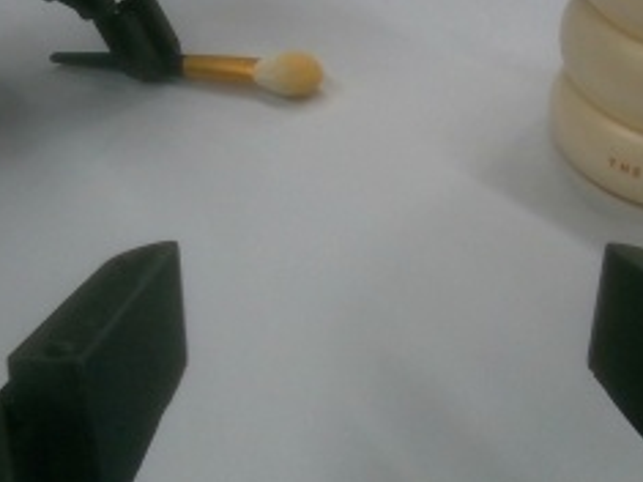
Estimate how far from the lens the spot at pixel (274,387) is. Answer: About 19.9 centimeters
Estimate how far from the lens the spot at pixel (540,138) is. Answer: About 26.2 centimeters
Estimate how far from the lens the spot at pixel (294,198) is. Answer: About 25.9 centimeters
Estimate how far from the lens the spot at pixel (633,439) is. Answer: About 17.0 centimeters
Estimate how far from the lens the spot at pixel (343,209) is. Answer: About 25.1 centimeters
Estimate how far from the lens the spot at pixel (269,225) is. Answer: About 25.0 centimeters
